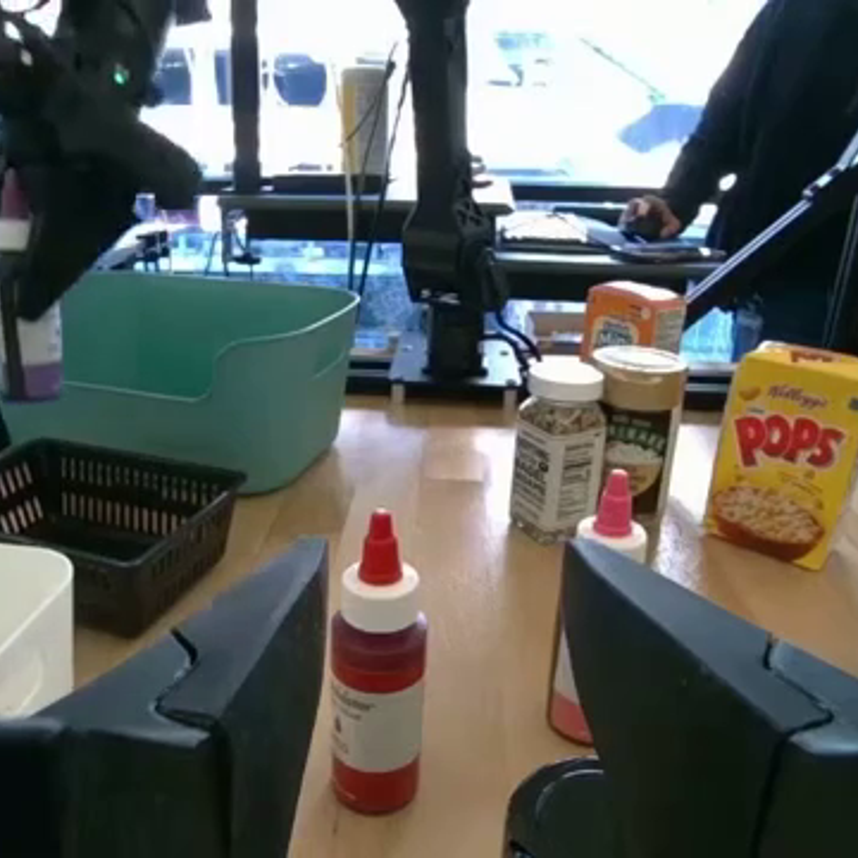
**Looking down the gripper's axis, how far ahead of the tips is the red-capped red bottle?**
approx. 12.8 centimeters

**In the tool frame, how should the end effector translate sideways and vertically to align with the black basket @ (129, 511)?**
left by 16.3 centimeters, down by 15.3 centimeters

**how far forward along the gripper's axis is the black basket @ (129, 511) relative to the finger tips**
approx. 34.1 centimeters

